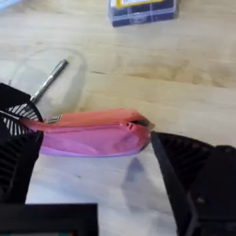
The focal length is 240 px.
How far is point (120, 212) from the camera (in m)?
0.41
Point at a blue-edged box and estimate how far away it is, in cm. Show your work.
Location: (142, 10)
Edge pixels: (108, 13), (177, 13)
Size in the image = 177 - 108 = 69 px
Actual size: about 13.5 cm
Distance = focal length * actual size / size in the image = 240 * 13.5 / 69 = 47.0 cm
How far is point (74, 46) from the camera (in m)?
0.53
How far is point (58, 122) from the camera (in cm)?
40.8
